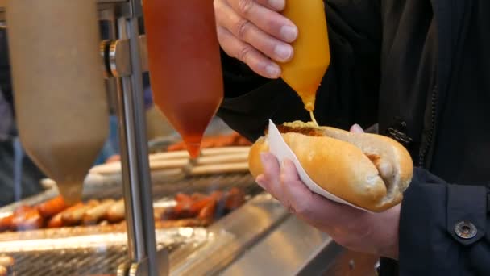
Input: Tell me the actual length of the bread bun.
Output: 138 millimetres
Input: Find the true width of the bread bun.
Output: 58 millimetres
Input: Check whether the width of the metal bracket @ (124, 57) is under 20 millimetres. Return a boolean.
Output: False
